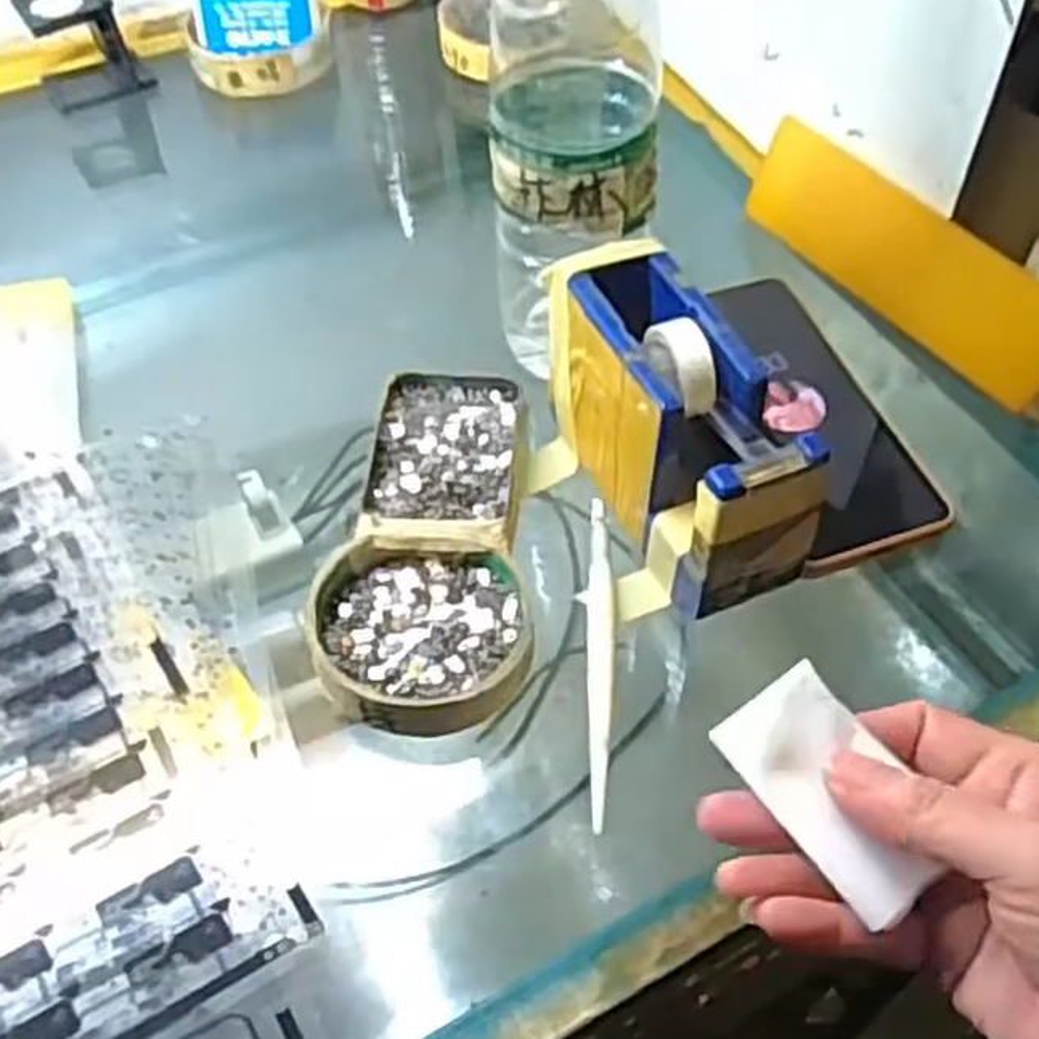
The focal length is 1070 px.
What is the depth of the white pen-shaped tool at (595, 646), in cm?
40.2
